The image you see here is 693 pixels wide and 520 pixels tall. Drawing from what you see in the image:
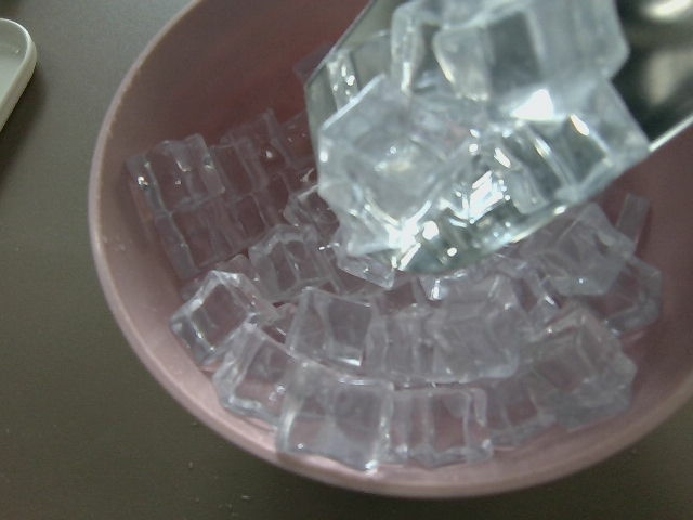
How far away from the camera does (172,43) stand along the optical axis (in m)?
0.192

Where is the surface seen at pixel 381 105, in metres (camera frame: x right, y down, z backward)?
(0.009, -0.039, -0.125)

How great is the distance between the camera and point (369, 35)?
13.7cm

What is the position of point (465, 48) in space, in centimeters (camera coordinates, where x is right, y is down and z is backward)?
(2.7, -4.8, -11.3)

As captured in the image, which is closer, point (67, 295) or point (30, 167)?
point (67, 295)

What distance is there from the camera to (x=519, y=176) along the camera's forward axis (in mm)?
123

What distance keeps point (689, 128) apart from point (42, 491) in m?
0.292

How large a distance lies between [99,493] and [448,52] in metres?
0.219

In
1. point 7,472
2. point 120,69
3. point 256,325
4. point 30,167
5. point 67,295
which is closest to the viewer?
point 256,325

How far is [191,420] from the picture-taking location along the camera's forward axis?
0.733 feet

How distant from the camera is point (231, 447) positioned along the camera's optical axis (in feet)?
0.716

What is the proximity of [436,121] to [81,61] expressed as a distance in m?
0.280

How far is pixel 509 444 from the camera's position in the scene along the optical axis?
146mm

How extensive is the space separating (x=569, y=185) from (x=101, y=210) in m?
0.147

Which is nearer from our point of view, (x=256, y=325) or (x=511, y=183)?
(x=511, y=183)

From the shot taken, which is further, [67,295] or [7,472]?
[67,295]

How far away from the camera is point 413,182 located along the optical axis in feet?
0.414

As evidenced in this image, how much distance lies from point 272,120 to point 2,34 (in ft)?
0.736

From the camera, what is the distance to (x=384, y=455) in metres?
0.144

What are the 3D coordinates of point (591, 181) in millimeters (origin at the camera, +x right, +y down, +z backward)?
(58, -19, -119)

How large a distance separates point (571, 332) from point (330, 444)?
83 mm

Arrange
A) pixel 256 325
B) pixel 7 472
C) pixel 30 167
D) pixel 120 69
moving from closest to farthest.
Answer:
pixel 256 325, pixel 7 472, pixel 30 167, pixel 120 69

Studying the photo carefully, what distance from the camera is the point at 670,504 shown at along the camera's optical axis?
19.9 cm
